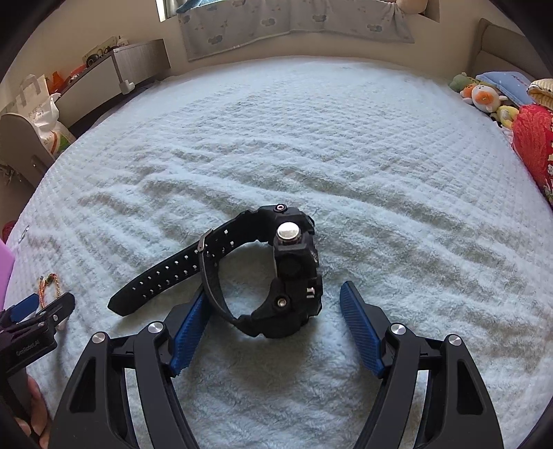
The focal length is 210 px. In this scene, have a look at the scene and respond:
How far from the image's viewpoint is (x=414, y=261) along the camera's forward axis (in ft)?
0.390

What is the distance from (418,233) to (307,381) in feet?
0.402

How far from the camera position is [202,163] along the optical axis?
0.200 m

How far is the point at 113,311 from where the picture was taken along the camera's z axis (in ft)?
0.337

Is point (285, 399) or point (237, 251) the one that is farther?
point (237, 251)

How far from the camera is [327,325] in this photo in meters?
0.103

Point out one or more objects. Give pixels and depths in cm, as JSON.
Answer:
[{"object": "black digital watch", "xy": [294, 273], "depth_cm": 8.2}]

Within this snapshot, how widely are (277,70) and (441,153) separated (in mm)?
506

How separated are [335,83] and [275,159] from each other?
340 millimetres

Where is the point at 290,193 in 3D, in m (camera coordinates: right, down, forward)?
(0.009, -0.032, 0.160)

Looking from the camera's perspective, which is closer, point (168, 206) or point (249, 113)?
point (168, 206)

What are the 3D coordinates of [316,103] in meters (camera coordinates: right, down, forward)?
(0.062, -0.209, 0.285)

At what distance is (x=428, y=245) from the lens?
0.124m

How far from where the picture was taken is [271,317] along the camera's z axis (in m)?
0.079

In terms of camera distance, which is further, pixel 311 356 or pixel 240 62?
pixel 240 62

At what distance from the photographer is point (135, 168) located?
216 millimetres

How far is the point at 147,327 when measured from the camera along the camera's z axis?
0.224 feet

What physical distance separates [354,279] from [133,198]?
213 mm
